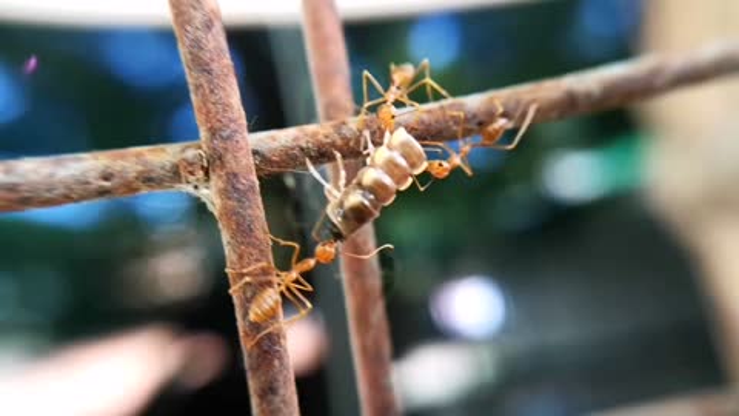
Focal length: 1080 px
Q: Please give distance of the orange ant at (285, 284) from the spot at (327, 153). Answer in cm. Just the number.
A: 1.1
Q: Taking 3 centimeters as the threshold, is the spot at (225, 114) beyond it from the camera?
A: Yes.
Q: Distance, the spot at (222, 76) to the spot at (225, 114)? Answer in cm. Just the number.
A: 0.2
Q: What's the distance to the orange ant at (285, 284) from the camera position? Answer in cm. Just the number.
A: 7.6
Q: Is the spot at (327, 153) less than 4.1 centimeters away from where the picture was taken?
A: No.
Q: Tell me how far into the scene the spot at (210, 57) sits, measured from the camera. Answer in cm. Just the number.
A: 6.4
